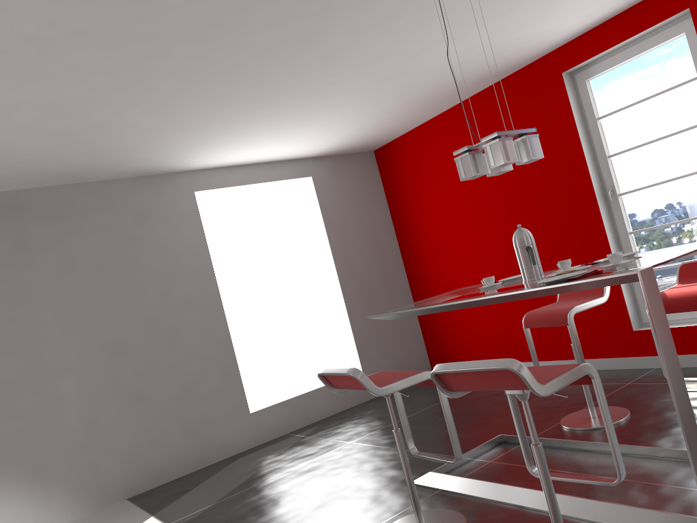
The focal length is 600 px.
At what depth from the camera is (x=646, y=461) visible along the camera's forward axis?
9.75 ft

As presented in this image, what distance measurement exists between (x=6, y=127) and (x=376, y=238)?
154 inches

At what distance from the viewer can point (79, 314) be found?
4872 mm

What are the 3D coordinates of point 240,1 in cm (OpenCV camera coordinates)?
(-50, -120, 278)

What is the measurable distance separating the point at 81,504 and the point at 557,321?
3.78m

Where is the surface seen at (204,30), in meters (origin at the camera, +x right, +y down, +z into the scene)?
(-0.71, -1.14, 2.97)

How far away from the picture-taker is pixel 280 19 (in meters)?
3.06

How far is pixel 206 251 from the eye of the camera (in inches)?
219

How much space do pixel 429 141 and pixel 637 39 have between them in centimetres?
219

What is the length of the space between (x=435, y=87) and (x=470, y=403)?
263cm

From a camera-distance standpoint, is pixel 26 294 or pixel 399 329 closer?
pixel 26 294

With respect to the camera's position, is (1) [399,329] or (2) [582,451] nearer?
(2) [582,451]

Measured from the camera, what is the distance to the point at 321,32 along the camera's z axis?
3.35m

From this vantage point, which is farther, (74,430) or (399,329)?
(399,329)

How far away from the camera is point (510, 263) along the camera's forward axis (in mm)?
5570

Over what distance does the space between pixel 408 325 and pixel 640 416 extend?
325cm

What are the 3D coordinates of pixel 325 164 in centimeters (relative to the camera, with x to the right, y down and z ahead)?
(-24, -104, 645)

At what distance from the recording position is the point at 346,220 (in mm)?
6477

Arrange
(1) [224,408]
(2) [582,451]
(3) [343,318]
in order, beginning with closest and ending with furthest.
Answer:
(2) [582,451] → (1) [224,408] → (3) [343,318]

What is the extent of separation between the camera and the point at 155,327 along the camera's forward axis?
204 inches

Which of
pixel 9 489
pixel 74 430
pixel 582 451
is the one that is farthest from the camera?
pixel 74 430

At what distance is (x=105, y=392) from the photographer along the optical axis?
4876 mm

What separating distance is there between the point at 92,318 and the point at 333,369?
9.66ft
